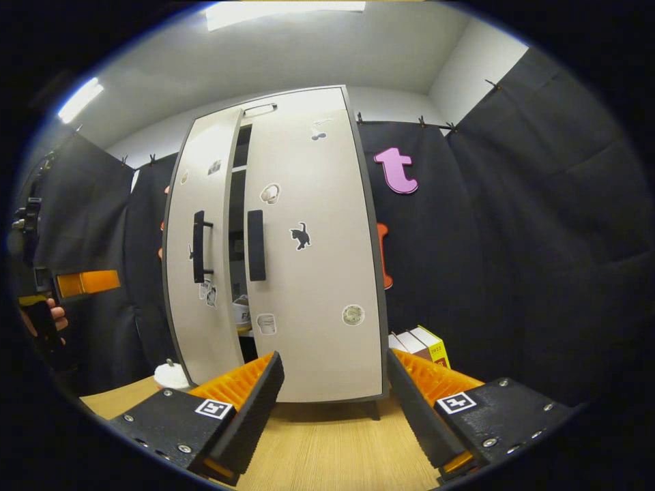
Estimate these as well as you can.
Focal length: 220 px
Camera-wise, the spot at <439, 136> or the tall off-white shoe cabinet at pixel <308, 273>, which is closer? Reply in plain English.
=> The tall off-white shoe cabinet at pixel <308, 273>, by the look of it.
In terms of distance to the camera, which is greater: the black cat at pixel <300, 235> or the spot at <159, 211>? Answer in a sentence.
=> The more distant is the spot at <159, 211>.
Work out how far the spot at <489, 369> is from the camera's viewpoint. Tell me briefly.
=> 26.3 inches, roughly.
In the actual world, the spot at <331, 356> is how far from the black cat at pixel <300, 235>? Answer in a sentence.
=> I get 11.9 inches.
Estimate how far the tall off-white shoe cabinet at pixel <308, 273> lies from the spot at <338, 192> in the physical scene. Tell me briefly.
=> Roughly 8.2 inches in a straight line.
So is the spot at <258, 245> further from the camera than 40 inches, would you say? (yes/no)
=> no
hey which is further back, the spot at <338, 192> or the spot at <331, 356>
Answer in a sentence.
=> That would be the spot at <338, 192>.
